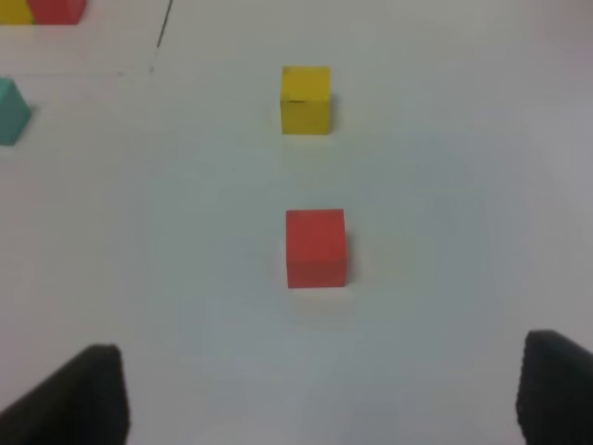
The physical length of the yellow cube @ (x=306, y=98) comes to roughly 0.055 m.
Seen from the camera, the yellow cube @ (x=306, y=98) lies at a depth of 0.448 m.
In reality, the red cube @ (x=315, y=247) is 0.040 m wide.
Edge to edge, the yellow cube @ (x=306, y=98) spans 0.039 m.
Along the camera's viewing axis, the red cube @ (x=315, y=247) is 0.368 m out.
